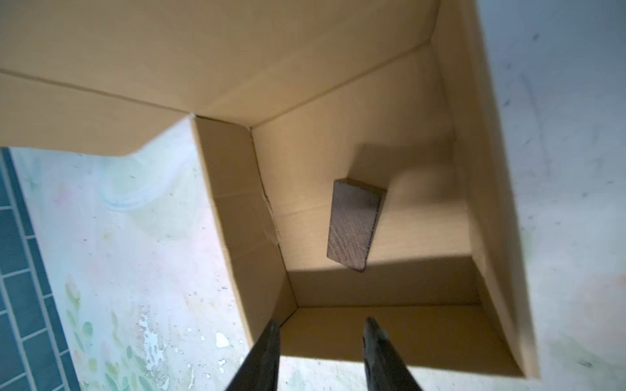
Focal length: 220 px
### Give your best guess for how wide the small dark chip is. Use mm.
roughly 33 millimeters

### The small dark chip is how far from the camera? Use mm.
Roughly 155 millimeters from the viewpoint.

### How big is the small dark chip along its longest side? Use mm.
Estimated 59 millimeters.

